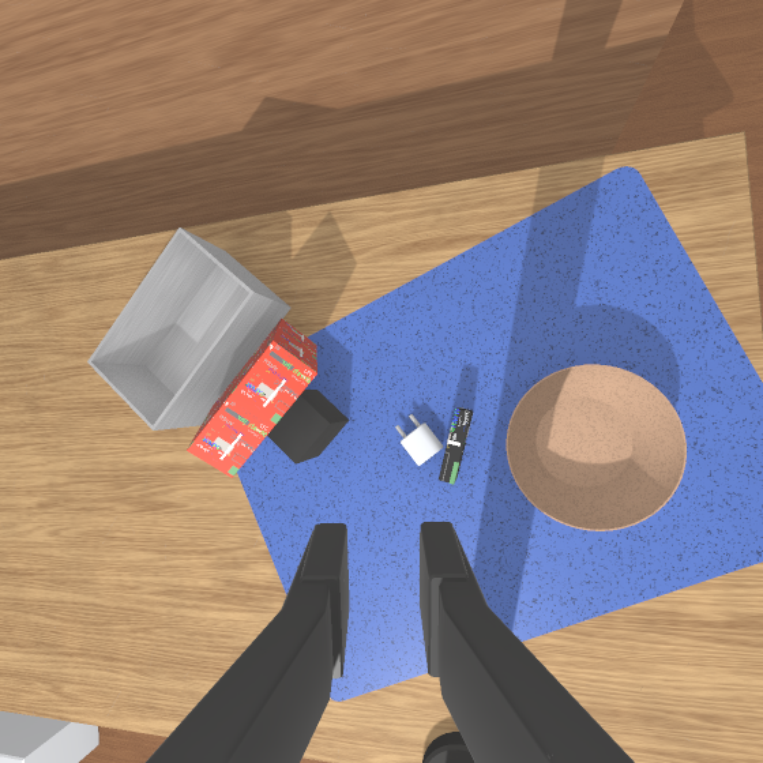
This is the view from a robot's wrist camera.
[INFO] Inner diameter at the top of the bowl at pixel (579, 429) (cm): 14.3 cm
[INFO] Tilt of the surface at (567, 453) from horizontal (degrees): 0°
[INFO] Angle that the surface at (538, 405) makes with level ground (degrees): 55°
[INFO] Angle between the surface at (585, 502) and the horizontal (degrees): 55°
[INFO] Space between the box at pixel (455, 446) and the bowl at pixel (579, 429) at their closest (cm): 3.8 cm
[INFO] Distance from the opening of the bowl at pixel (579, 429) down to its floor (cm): 4.5 cm
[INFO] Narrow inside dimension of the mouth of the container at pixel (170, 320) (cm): 10.7 cm
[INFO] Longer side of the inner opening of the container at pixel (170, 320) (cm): 17.4 cm
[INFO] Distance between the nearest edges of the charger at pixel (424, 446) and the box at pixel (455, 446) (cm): 0.5 cm
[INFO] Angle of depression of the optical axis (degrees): 75°
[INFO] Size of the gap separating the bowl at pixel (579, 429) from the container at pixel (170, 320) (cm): 27.3 cm
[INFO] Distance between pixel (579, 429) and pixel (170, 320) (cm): 48.1 cm
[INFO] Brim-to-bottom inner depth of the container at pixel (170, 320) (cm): 7.8 cm
